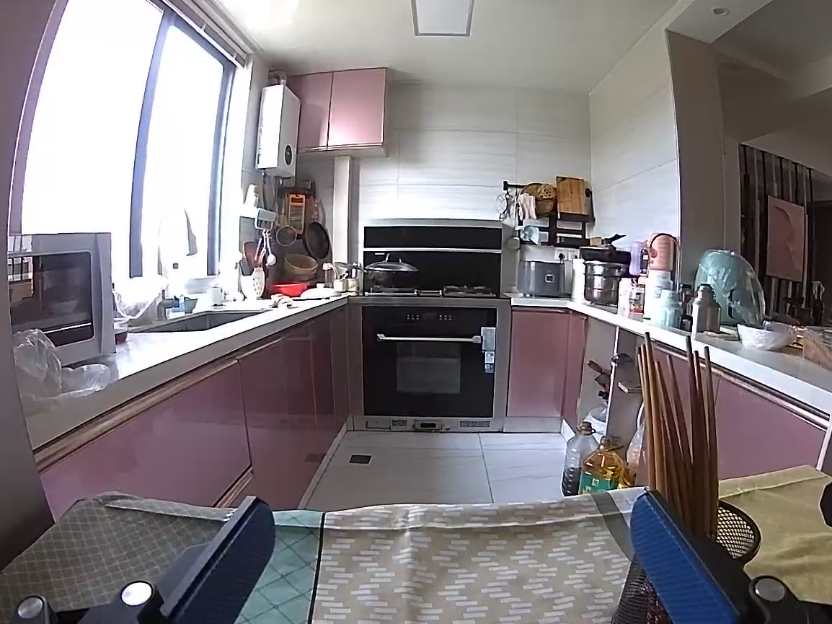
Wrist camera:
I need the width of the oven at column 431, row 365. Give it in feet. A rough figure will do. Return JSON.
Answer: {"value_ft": 3}
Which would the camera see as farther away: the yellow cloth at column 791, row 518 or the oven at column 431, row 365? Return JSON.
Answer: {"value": "oven"}
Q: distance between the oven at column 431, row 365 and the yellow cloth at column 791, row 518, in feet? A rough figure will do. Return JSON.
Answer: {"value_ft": 7}
